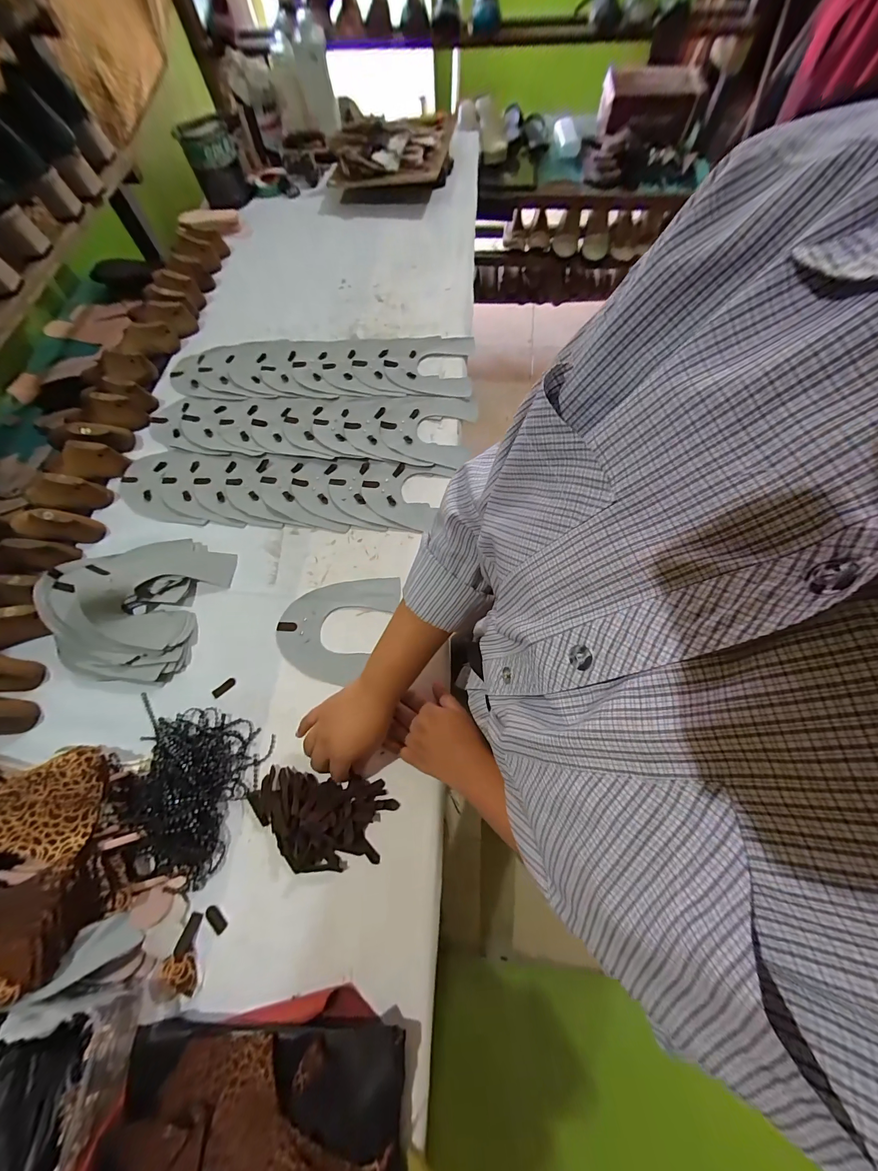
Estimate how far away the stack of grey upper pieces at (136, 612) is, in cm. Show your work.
Edge pixels: (33, 588), (229, 588)
Real size: about 26.3 cm
Size in pixels = 229 - 33 = 196 px
Focal length: about 370 px
Distance from the camera = focal length * real size / size in pixels = 370 * 26.3 / 196 = 49.6 cm
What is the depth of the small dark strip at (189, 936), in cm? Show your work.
Edge pixels: (201, 913), (177, 959)
Real size: about 5.4 cm
Size in pixels = sqrt((201 - 177)^2 + (959 - 913)^2) = 52 px
Distance from the camera = focal length * real size / size in pixels = 370 * 5.4 / 52 = 38.4 cm
